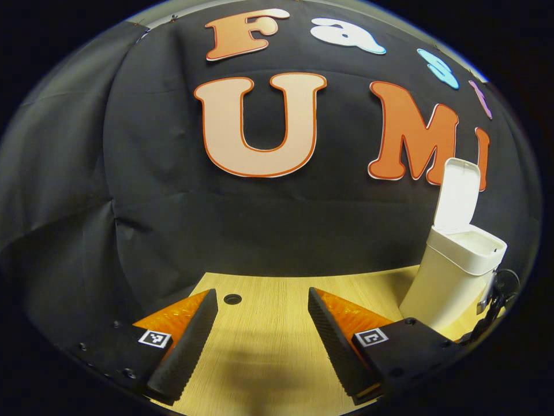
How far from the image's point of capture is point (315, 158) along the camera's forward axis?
0.448 m

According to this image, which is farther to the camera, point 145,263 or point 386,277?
point 386,277

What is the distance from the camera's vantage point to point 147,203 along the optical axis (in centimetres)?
42.8

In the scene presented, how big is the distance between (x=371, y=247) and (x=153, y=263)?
0.719m

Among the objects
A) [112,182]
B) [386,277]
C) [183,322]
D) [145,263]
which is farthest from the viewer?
[386,277]

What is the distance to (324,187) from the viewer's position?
1.572 ft

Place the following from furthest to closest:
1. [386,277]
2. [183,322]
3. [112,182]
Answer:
[386,277], [112,182], [183,322]

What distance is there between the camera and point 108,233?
342mm

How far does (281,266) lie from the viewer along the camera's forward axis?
2.016 ft

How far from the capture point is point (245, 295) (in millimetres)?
546

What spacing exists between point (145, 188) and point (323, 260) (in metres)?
0.611

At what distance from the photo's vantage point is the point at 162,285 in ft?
1.616

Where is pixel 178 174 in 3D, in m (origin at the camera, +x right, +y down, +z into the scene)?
(-0.287, -0.115, 0.480)

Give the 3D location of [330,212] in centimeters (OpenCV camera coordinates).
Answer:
(15.2, 1.4, 51.0)

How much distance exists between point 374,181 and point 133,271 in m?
0.769

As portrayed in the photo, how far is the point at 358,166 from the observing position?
446mm

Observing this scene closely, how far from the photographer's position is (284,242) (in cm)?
56.8

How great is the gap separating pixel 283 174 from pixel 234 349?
0.534 m

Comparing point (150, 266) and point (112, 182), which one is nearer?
point (112, 182)

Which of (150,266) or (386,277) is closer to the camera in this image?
(150,266)

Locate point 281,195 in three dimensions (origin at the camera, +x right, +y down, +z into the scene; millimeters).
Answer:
(12, -38, 498)

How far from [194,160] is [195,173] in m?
0.045

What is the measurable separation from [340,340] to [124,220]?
0.555m
